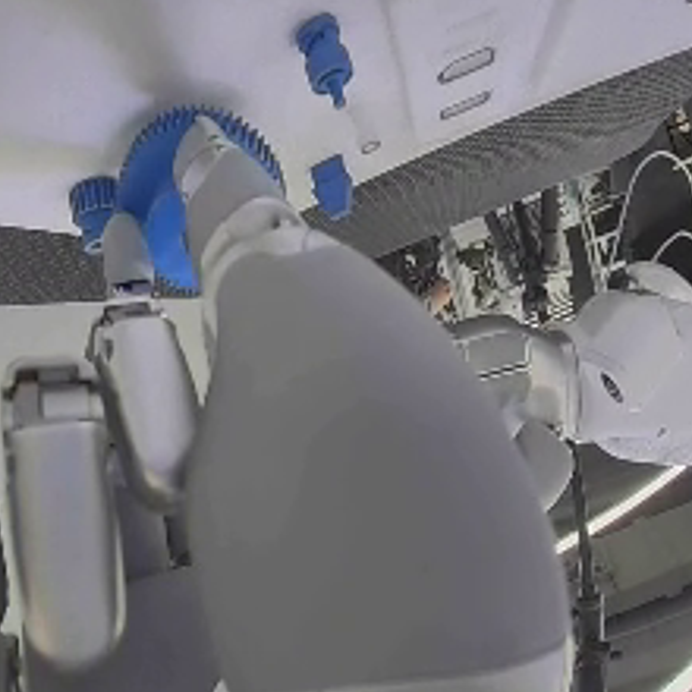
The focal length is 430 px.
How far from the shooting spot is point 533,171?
0.448 meters

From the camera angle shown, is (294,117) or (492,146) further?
(492,146)

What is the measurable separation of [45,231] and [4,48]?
0.131m

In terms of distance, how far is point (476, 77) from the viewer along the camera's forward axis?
6.48 inches

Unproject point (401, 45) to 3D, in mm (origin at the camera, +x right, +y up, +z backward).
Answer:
(22, 79, -129)

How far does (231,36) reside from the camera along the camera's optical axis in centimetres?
10.3

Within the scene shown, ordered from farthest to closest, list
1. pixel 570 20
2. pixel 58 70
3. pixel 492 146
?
pixel 492 146 > pixel 570 20 > pixel 58 70

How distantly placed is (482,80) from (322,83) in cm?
9.0

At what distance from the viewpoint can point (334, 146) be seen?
0.204 metres

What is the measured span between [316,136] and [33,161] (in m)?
0.122

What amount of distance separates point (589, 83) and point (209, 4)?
23.7 centimetres

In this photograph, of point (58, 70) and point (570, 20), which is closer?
point (58, 70)

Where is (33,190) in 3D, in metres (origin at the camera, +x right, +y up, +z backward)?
(-0.116, 0.047, -0.127)

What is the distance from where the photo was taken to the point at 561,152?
0.400 m

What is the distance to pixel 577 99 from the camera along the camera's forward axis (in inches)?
10.29

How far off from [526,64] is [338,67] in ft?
0.364

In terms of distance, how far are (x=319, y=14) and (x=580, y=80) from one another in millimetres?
187

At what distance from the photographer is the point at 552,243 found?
74.4cm

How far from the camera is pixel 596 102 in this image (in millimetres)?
282

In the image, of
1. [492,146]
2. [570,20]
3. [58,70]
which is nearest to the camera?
[58,70]

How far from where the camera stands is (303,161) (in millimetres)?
208

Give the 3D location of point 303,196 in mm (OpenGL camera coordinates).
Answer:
(-25, 75, -259)

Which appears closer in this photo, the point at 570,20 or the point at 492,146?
the point at 570,20
